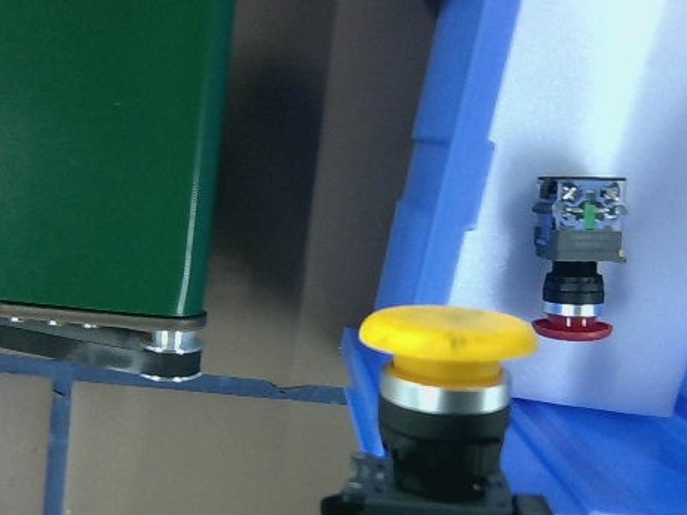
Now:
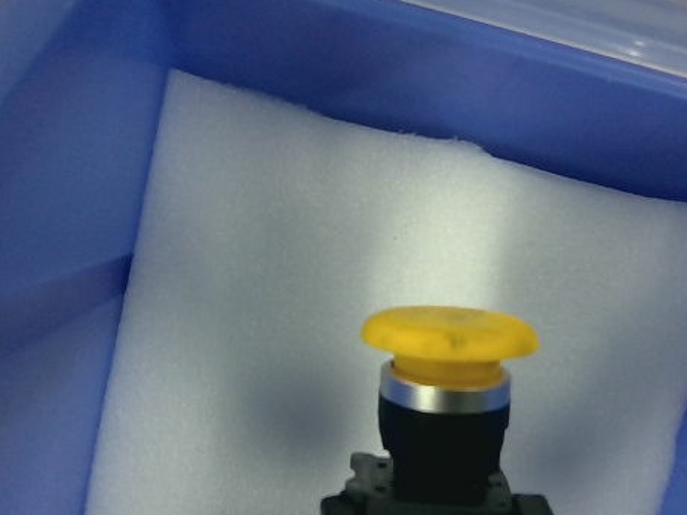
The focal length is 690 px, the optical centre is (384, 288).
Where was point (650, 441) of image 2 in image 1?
out of view
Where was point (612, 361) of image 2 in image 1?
out of view
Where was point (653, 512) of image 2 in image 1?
out of view
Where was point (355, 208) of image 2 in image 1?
out of view
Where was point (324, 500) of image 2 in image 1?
on the gripper
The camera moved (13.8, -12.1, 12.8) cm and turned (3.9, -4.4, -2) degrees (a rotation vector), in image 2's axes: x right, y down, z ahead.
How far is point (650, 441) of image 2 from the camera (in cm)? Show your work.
Same point in image 1: out of view, so can't triangulate
Depth by eye ≈ 21.8 cm
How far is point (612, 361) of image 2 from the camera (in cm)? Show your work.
Same point in image 1: out of view, so can't triangulate
Depth by eye ≈ 21.3 cm
